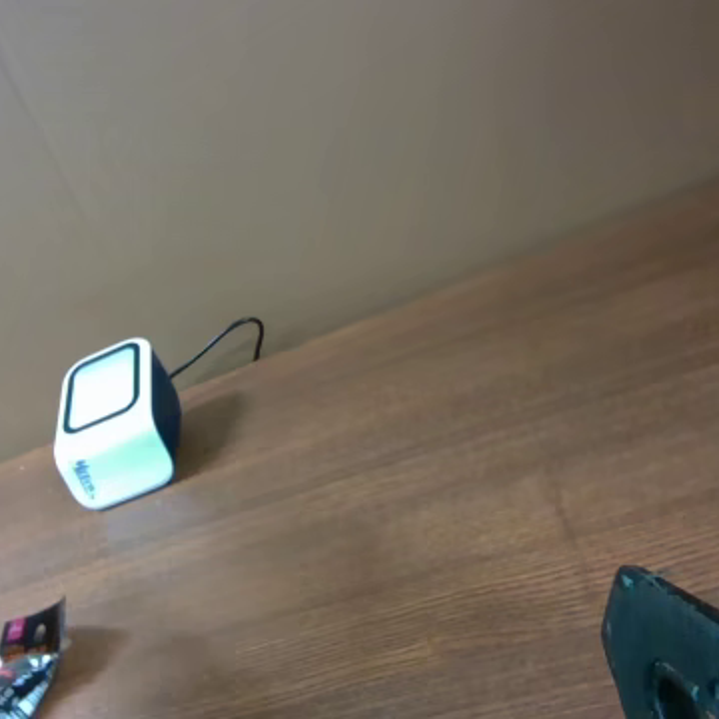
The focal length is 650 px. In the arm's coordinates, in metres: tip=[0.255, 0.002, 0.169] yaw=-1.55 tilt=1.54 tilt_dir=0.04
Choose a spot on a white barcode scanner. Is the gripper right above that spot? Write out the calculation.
White barcode scanner: pixel (120, 400)
Going straight down, the gripper lands: below the picture
Error right in the picture: about -0.207 m
Error up in the picture: about 0.378 m
Picture right, in the arm's axes = (cos(yaw), sin(yaw)) = (cos(-1.55), sin(-1.55)) = (0.021, -1.000)
Picture up, in the arm's axes = (-sin(yaw), cos(yaw)) = (1.000, 0.021)
Move = error right * picture right + error up * picture up = -0.207 * (0.021, -1.000) + 0.378 * (1.000, 0.021) = (0.374, 0.215) m
Target = tip + move = (0.255, 0.002) + (0.374, 0.215) = (0.629, 0.217) m
Distance to move = sqrt(0.374^2 + 0.215^2) = 0.431 m
Lined up (within 0.02 m)? 0.431 >= 0.02, so no
